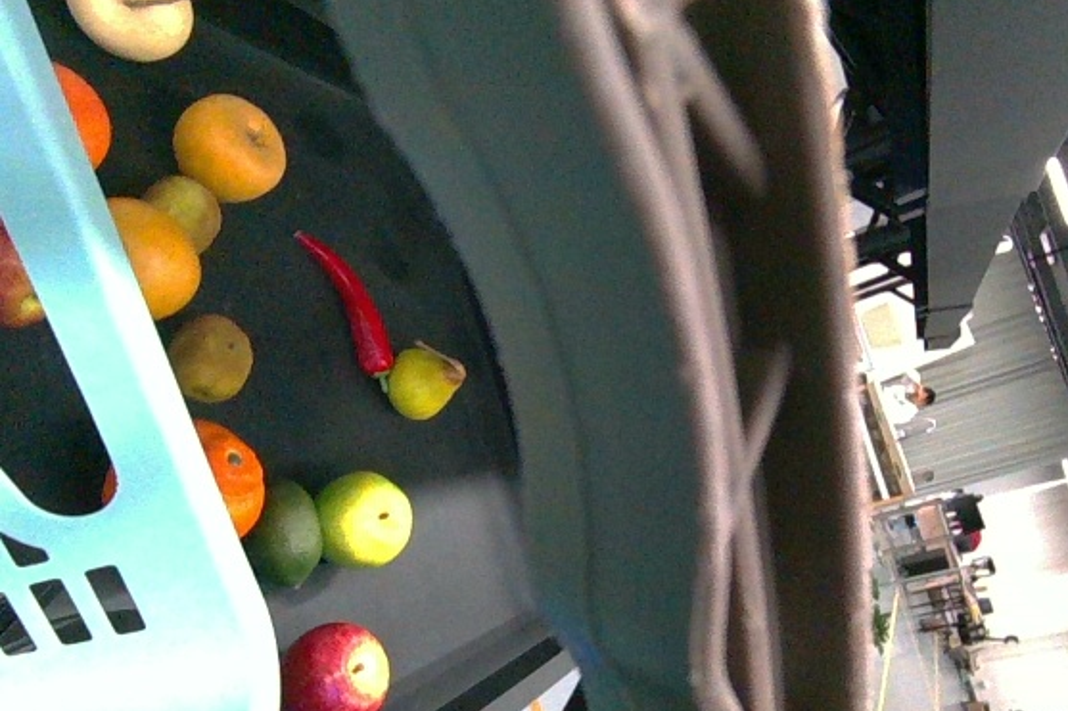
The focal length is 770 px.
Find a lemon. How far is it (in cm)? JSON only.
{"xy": [365, 510], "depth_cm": 60.6}
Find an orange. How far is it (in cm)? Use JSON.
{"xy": [160, 248], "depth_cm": 48.6}
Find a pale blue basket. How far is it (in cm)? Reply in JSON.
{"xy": [173, 698], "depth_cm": 23.2}
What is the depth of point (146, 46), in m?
0.565
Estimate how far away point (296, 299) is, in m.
0.680
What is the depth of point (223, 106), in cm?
58.7
